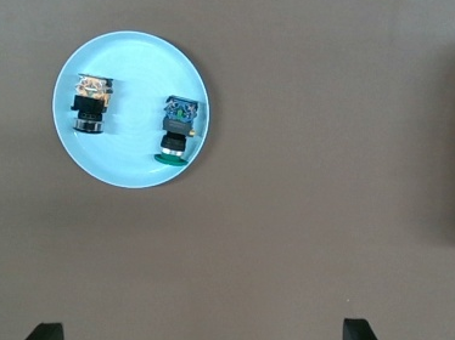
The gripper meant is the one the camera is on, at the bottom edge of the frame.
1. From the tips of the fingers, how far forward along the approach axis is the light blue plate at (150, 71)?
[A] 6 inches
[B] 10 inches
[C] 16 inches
C
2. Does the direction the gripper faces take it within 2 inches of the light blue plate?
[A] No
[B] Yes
A
